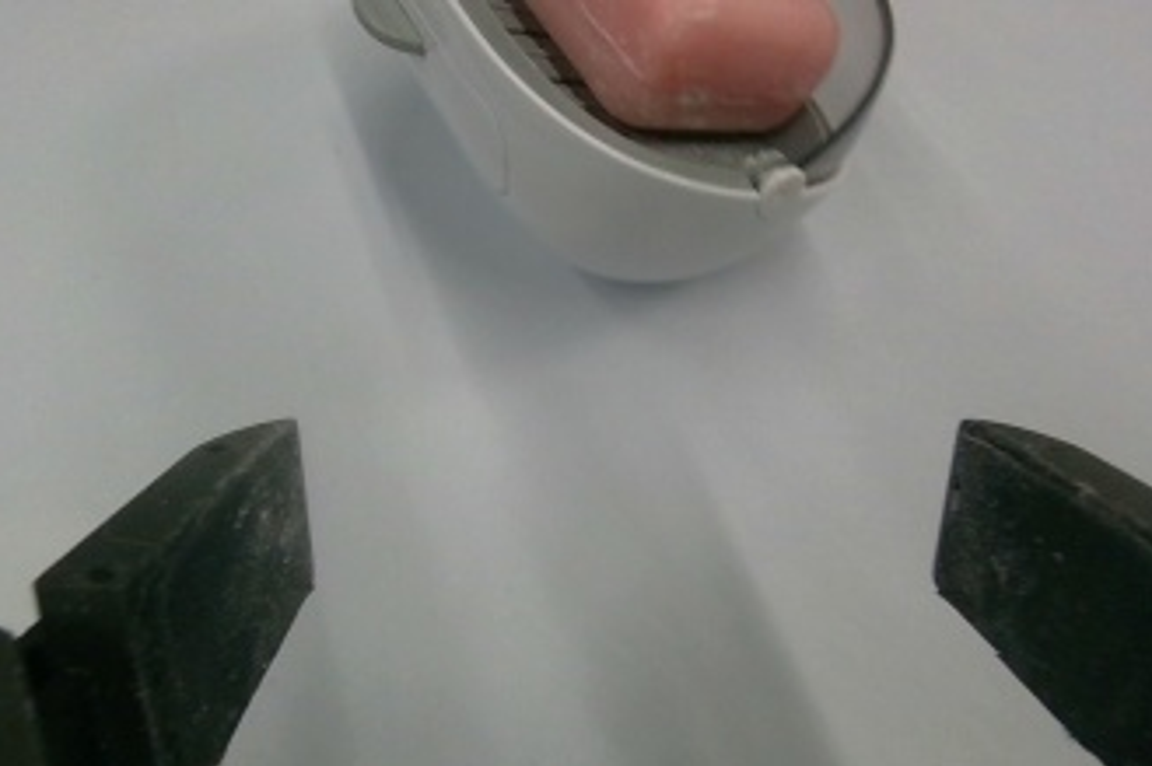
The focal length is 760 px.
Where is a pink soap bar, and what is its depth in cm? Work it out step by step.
Pixel: (695, 64)
Edges: (576, 66), (831, 66)
Size in pixels = 831 − 576 = 255 px
True size ≈ 4.8 cm
Distance from the camera = focal length × true size ÷ size in pixels = 760 × 4.8 ÷ 255 = 14.3 cm
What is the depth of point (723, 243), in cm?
14.5
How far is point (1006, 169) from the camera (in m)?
0.195
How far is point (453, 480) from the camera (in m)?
0.163
